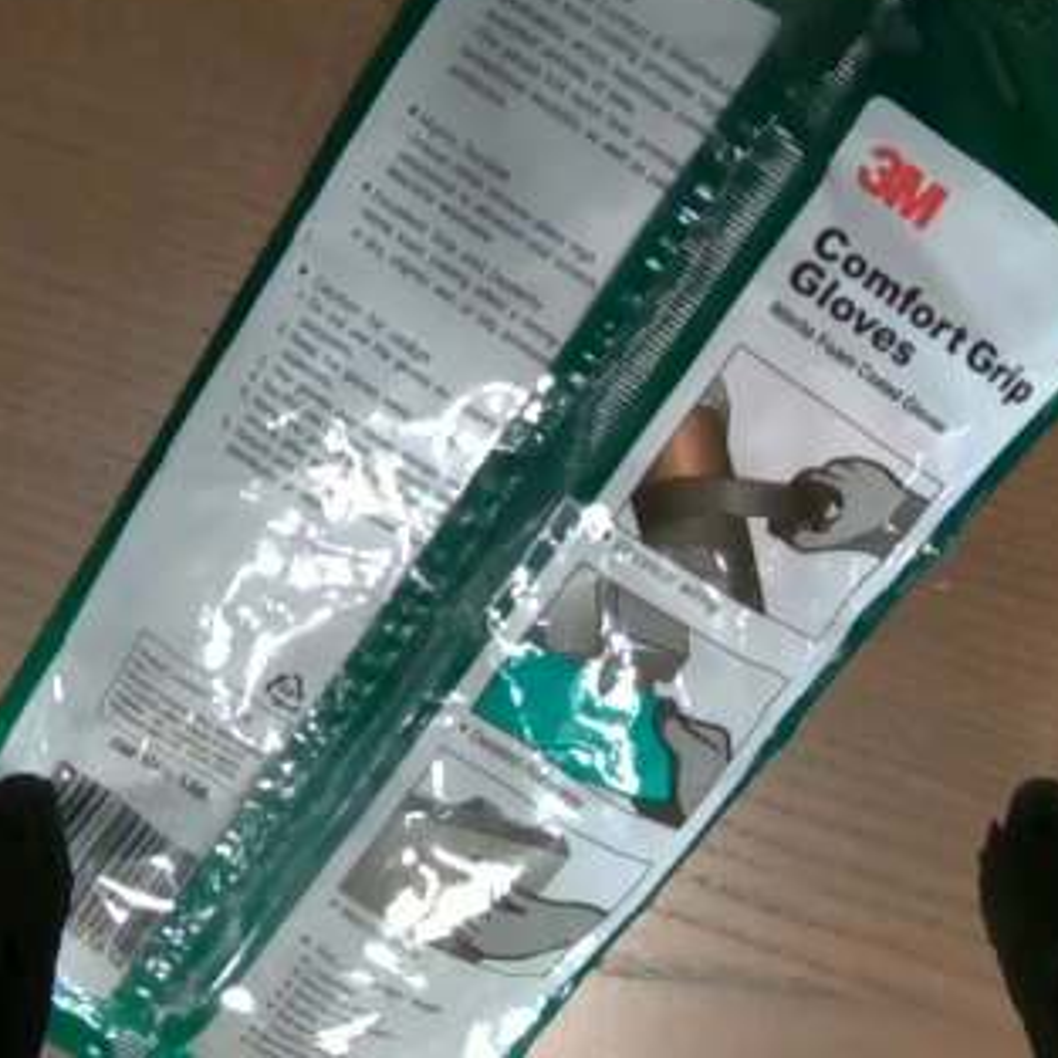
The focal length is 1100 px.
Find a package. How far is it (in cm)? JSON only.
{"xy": [823, 116], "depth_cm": 17.9}
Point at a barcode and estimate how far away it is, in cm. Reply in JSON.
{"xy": [130, 867], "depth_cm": 22.4}
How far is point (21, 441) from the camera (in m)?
0.21
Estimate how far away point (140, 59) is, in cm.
19.3
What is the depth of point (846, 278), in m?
0.18
